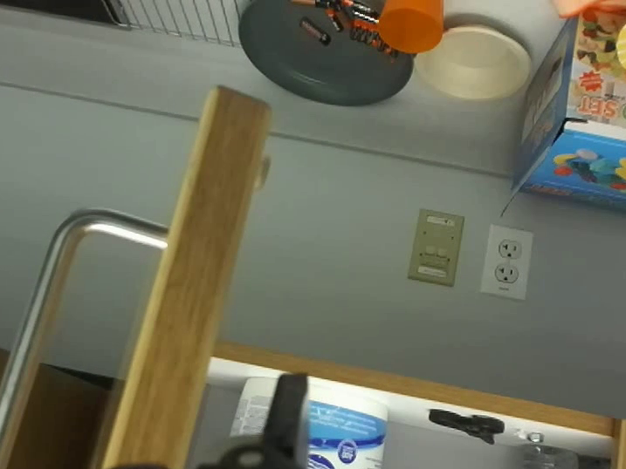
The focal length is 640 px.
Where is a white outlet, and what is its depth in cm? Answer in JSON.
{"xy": [506, 262], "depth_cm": 99.1}
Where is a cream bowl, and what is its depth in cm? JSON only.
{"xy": [471, 63], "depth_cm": 92.2}
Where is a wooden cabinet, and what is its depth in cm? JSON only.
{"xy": [419, 390], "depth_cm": 60.4}
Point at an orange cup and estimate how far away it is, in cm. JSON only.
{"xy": [410, 25], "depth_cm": 77.7}
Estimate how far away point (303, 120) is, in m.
1.059
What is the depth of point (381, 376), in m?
0.611
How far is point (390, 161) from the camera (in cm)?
104.1
